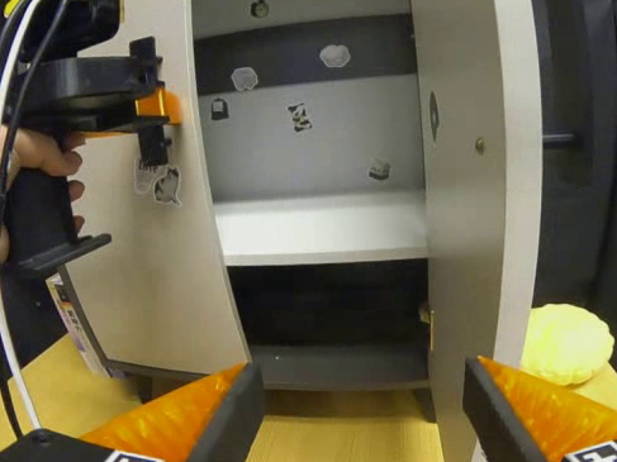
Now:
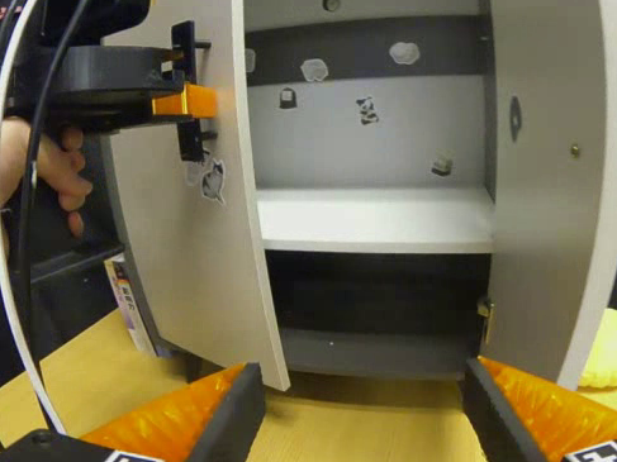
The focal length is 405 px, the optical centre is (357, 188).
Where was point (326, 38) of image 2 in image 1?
[255, 45]
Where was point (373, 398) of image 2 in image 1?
[327, 408]
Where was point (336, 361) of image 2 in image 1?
[285, 375]
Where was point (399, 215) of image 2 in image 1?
[337, 223]
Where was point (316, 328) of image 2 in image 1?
[260, 342]
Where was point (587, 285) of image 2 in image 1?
[503, 282]
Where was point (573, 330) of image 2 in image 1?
[496, 330]
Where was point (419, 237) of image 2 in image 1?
[358, 244]
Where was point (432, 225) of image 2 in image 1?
[370, 232]
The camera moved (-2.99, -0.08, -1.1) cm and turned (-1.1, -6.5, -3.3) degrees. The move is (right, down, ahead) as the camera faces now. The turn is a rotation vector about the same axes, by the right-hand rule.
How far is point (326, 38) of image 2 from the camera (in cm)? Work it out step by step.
Same point in image 1: (255, 45)
Lens distortion: too large to triangulate
Depth by eye ≈ 64.9 cm
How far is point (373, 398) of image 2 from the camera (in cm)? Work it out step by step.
Same point in image 1: (327, 408)
Lens distortion: too large to triangulate
Depth by eye ≈ 55.8 cm
